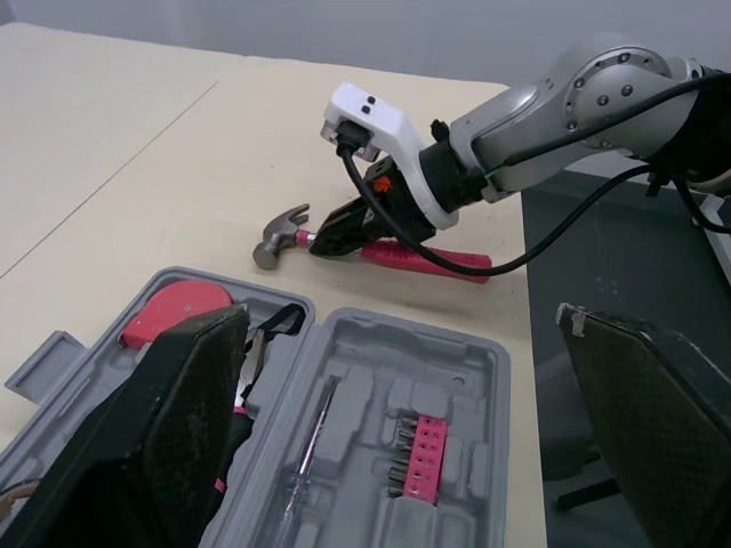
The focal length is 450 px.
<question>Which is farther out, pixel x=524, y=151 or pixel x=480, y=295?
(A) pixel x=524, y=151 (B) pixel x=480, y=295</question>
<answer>(B) pixel x=480, y=295</answer>
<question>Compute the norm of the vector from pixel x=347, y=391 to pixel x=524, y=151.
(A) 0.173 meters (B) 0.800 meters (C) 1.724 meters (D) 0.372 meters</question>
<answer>(A) 0.173 meters</answer>
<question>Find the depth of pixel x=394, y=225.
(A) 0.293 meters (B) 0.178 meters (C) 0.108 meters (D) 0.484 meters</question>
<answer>(A) 0.293 meters</answer>
